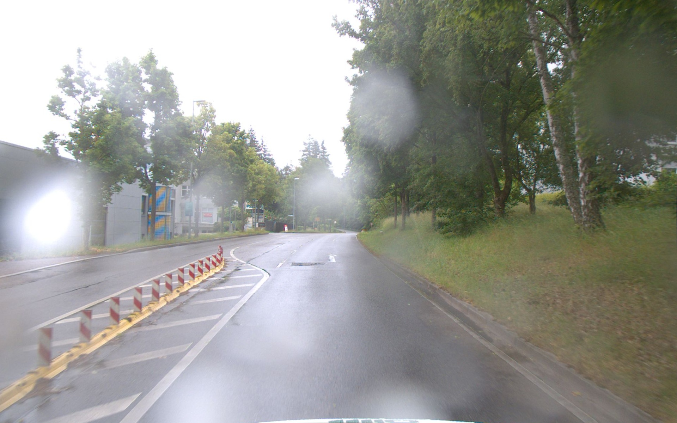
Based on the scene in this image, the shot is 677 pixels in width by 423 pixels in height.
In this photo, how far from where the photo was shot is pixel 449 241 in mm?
20507

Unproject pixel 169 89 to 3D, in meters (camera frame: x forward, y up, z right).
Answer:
(31.27, 6.20, -9.56)

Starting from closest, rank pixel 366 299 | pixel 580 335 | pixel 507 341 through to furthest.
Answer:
pixel 580 335 < pixel 507 341 < pixel 366 299

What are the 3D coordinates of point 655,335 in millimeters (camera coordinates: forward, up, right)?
(5946, -1262, 3256)

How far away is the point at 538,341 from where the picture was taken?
646 centimetres

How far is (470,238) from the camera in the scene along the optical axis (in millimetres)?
21067

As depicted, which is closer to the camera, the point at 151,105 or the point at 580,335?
the point at 580,335

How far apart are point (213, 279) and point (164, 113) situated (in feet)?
66.3

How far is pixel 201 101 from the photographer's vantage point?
38988 mm

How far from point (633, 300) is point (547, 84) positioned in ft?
29.9

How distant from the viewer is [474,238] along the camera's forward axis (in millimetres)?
20484

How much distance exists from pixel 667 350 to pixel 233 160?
4482cm

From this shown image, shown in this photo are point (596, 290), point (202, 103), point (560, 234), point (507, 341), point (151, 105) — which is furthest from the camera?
point (202, 103)

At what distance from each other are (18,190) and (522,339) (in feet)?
99.2

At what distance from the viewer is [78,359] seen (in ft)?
19.8

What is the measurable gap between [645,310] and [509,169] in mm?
20452

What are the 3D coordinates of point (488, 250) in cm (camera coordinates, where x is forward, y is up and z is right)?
(1583, -111, 401)

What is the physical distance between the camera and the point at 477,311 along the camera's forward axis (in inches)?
343

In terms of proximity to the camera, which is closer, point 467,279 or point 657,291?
point 657,291

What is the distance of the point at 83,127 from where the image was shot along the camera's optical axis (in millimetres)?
22154

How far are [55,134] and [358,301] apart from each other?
17.0 m

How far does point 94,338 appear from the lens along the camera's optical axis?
7.34 meters

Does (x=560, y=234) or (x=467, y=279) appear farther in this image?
(x=560, y=234)
